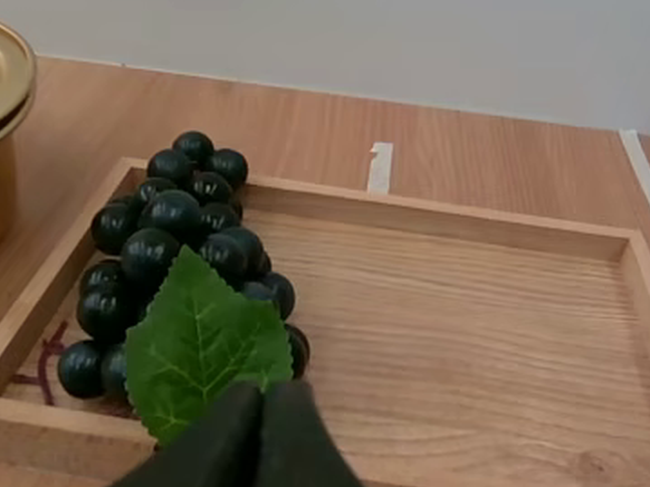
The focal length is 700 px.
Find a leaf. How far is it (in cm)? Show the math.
Pixel: (205, 339)
Edges: (128, 369), (258, 301)
Size in the image = √((258 - 128)² + (369 - 301)²) = 147 px
Physical size ≈ 4.5 cm
Depth = focal length · physical size / size in the image = 700 · 4.5 / 147 = 21.4 cm
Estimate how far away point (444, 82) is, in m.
0.47
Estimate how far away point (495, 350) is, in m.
0.29
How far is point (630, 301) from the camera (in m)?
0.32
